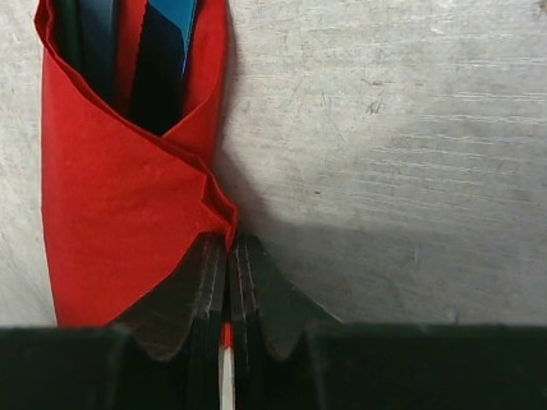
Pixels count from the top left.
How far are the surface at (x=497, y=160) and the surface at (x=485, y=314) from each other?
36 millimetres
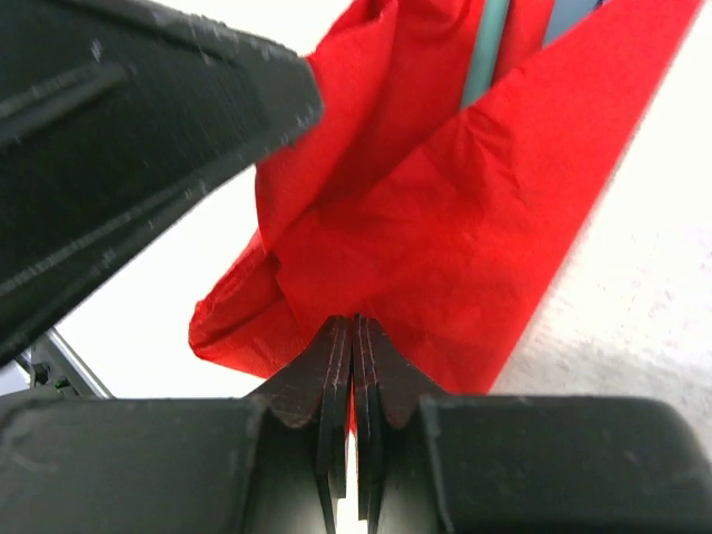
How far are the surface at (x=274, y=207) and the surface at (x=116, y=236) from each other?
55 millimetres
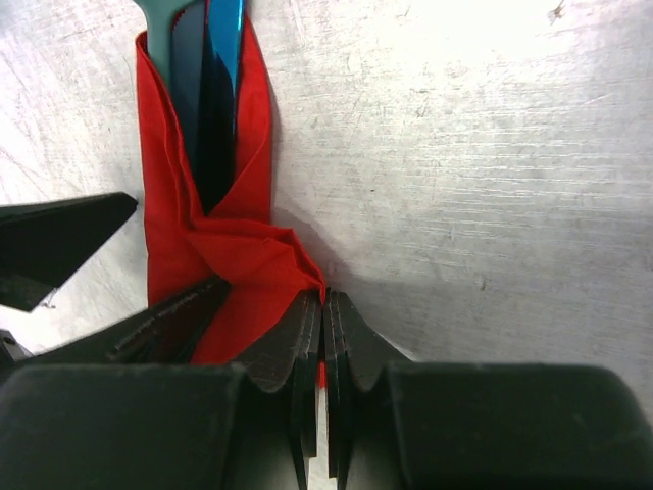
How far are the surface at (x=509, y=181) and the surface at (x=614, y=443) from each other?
83 millimetres
